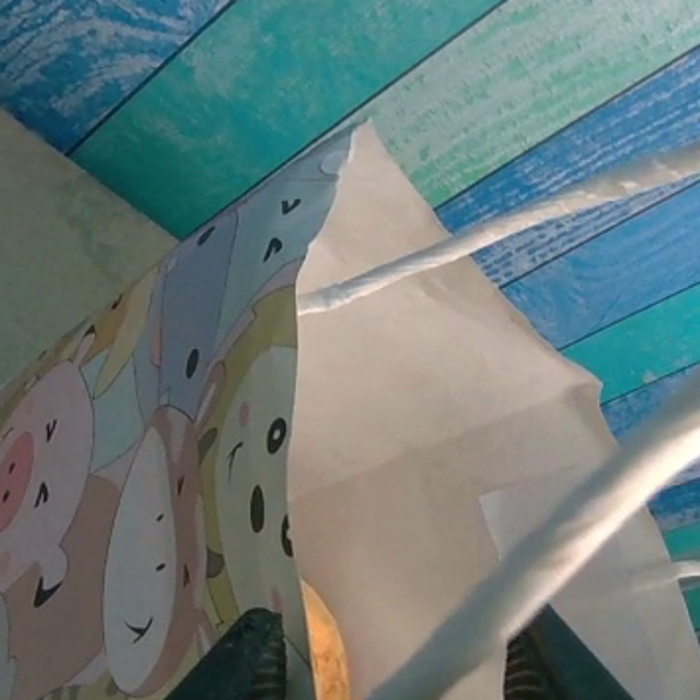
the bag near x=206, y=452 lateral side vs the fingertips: left
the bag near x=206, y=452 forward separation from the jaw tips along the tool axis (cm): 4.4
